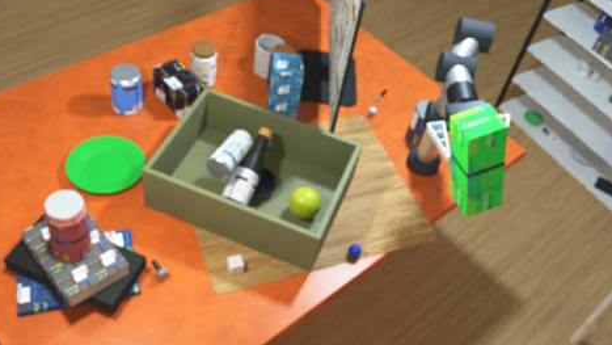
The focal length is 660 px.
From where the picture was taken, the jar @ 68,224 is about 1.16 m away.
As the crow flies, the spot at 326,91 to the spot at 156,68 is 0.46 m.
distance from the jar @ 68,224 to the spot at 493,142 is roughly 0.75 m
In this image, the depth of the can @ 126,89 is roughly 1.57 m.
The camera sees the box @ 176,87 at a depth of 1.62 m.
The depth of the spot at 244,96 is 1.75 m.
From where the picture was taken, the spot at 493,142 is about 1.10 m away.
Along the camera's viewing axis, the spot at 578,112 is 2.64 m out.
